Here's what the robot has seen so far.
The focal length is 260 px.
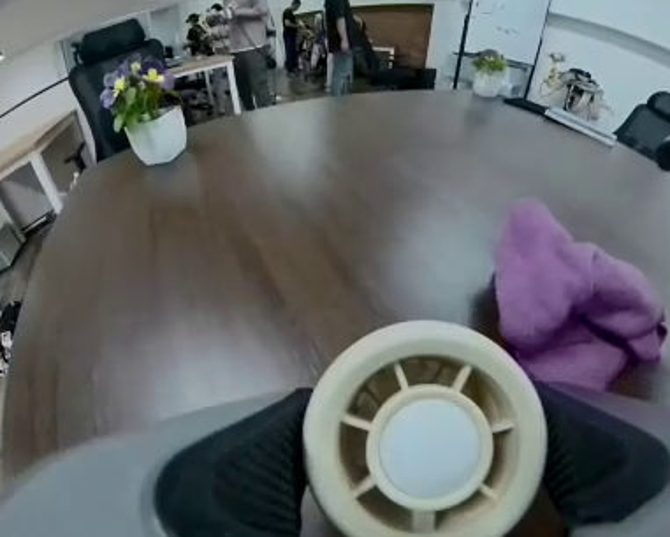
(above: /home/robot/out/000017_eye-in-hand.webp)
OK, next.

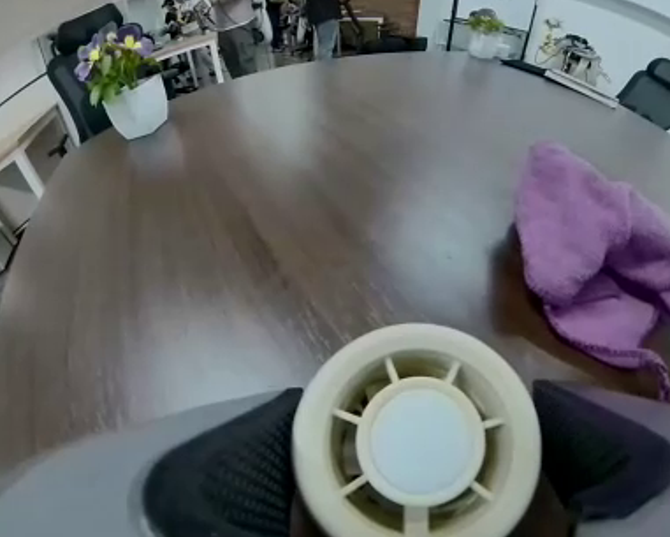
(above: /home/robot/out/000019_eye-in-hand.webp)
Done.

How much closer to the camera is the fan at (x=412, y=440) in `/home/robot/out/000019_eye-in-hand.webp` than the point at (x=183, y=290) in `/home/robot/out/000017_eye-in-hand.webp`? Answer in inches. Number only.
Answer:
5.3
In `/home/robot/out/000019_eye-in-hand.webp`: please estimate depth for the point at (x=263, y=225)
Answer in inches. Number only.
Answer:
7.2
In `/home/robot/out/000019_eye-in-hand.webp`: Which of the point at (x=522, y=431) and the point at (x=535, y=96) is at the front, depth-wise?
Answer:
point at (x=522, y=431)
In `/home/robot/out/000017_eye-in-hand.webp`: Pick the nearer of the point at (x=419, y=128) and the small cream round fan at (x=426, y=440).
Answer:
small cream round fan at (x=426, y=440)
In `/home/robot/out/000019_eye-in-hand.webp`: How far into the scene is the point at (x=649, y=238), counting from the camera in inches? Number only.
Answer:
2.8
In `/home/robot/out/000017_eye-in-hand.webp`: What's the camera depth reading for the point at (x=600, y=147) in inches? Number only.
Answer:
15.0
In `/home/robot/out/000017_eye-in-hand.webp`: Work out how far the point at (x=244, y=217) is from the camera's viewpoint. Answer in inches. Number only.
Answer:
10.2
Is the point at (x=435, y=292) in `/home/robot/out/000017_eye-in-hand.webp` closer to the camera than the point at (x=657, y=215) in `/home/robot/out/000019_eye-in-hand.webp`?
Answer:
no
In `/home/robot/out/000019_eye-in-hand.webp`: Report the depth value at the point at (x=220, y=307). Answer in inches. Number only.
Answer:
5.8
